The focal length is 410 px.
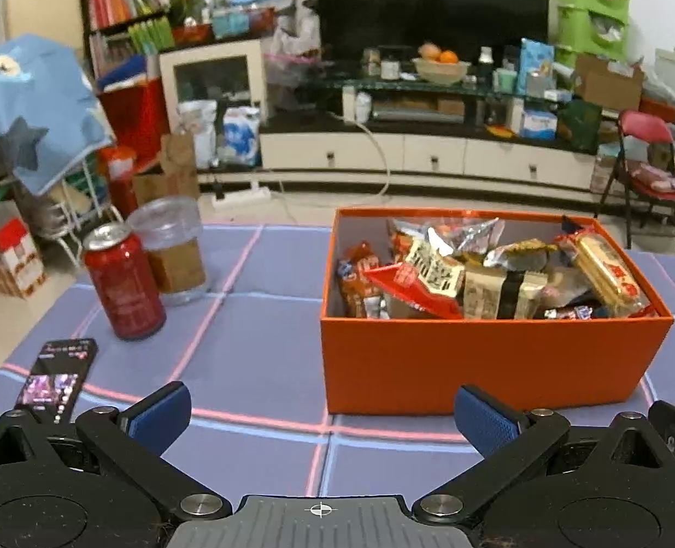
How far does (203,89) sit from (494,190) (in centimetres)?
134.6

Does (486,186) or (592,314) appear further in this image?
(486,186)

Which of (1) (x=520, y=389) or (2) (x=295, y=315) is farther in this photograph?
(2) (x=295, y=315)

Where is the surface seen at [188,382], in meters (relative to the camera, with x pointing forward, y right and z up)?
(0.348, -0.137, -0.100)

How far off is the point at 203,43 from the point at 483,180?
1.299 metres

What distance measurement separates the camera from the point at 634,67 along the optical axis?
122.8cm

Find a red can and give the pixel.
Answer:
(123, 287)

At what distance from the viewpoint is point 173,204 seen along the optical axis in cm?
43.9

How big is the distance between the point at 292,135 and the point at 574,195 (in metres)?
1.184

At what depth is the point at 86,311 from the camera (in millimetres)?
440

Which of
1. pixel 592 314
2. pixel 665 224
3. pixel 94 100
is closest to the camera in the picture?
pixel 592 314

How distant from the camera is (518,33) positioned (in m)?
1.405

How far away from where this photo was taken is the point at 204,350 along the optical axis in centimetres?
38.3

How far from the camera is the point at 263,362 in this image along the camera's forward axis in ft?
1.212

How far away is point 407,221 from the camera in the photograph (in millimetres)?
399

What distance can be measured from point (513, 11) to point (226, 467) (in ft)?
6.127

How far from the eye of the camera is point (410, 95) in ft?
5.047

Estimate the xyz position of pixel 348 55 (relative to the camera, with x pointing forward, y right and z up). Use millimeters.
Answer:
(1620, 53, 969)

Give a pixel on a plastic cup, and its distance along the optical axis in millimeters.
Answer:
[170, 251], 409 millimeters
